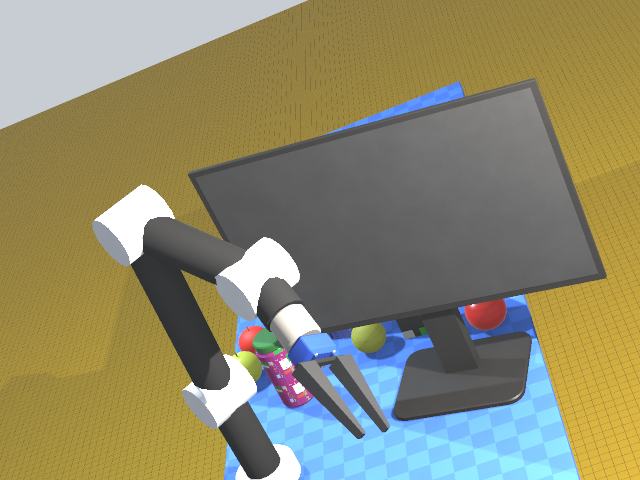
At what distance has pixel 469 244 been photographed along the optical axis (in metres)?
1.772

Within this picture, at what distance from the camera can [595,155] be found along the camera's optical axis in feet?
12.773

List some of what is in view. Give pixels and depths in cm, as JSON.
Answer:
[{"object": "jar", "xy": [279, 369], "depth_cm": 200.6}]

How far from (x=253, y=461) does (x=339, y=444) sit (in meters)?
0.151

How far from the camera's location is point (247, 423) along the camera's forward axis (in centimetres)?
182.7

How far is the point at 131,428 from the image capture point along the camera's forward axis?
144.90 inches

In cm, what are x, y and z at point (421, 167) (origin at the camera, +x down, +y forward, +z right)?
(-10.4, 171.4, 14.6)

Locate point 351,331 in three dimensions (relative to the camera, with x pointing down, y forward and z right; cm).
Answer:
(16.6, 215.9, 5.7)

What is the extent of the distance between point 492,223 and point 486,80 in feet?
10.035

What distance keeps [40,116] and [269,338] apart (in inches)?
198.85

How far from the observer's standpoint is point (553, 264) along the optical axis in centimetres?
175.9

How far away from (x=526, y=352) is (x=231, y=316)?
7.178 feet

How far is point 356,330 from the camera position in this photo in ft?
6.808

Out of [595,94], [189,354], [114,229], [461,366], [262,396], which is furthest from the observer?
[595,94]

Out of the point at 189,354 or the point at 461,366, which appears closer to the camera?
the point at 189,354

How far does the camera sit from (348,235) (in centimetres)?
181.4

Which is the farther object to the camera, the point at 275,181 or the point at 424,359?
the point at 424,359

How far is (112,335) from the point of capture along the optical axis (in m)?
4.232
